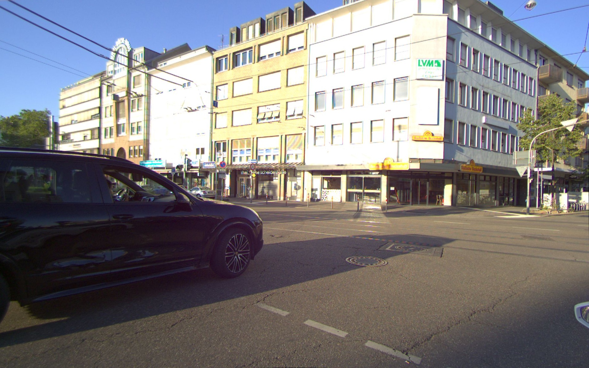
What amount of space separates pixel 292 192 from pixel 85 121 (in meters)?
45.2

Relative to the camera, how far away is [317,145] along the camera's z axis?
27.6 meters

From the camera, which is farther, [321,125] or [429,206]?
[321,125]

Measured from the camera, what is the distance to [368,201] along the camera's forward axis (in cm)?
2491

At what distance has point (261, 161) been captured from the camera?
103 feet

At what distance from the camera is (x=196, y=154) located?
123 feet

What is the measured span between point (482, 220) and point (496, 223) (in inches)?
49.9

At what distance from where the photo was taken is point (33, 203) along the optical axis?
292 centimetres

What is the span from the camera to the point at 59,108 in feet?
195

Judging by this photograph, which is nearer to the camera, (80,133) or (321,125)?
(321,125)

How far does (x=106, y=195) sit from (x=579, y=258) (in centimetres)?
916

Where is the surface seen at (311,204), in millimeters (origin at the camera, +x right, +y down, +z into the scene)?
(1122, 1336, 23356)

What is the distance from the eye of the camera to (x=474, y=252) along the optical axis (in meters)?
6.84

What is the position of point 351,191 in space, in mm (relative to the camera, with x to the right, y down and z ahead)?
(4830, 460, 26648)

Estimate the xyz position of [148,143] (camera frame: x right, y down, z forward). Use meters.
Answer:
(-21.01, -5.90, 42.88)

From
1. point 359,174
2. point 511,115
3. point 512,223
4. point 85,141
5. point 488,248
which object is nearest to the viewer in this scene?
point 488,248

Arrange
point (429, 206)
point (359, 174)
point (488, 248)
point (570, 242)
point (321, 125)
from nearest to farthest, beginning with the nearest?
point (488, 248) < point (570, 242) < point (429, 206) < point (359, 174) < point (321, 125)

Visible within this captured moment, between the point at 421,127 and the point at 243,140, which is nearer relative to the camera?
the point at 421,127

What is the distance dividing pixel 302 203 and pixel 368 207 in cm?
538

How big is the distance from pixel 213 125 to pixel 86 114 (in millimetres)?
32436

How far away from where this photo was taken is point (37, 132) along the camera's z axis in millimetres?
68414

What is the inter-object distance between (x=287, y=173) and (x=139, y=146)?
25.5 meters

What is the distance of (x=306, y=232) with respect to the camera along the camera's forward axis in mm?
8902
